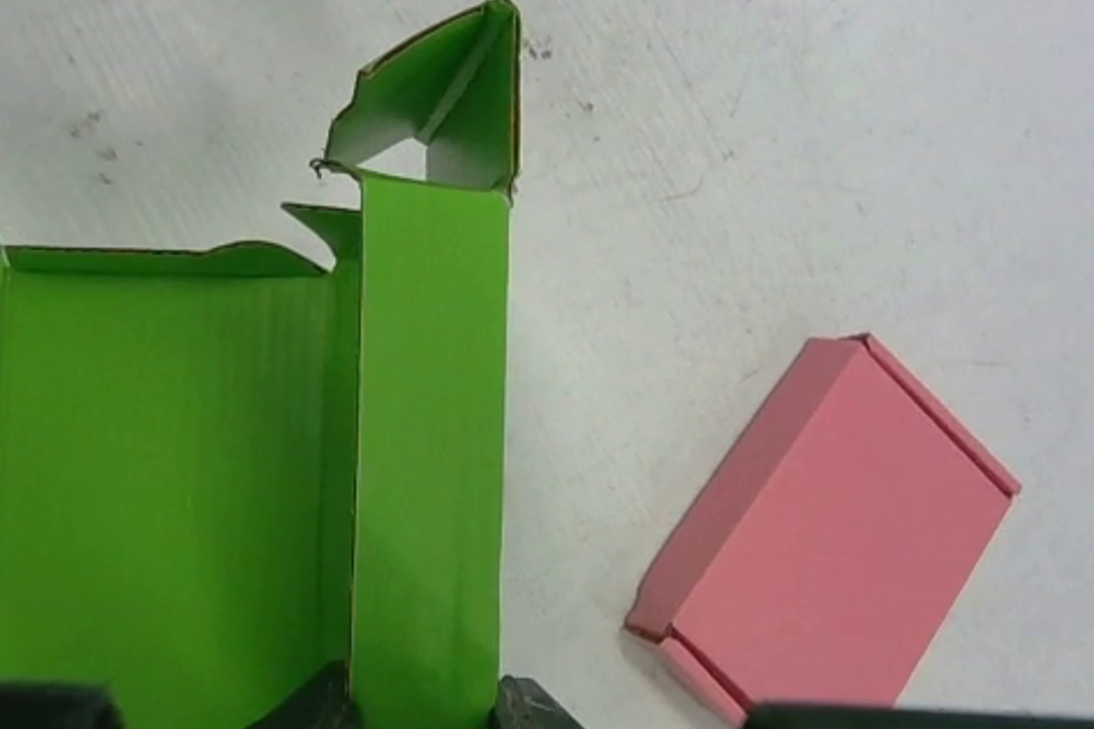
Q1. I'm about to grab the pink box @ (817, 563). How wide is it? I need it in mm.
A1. Approximately 87 millimeters.

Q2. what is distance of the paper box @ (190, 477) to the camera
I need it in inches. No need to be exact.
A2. Approximately 7 inches.

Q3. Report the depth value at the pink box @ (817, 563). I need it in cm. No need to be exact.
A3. Approximately 28 centimeters.

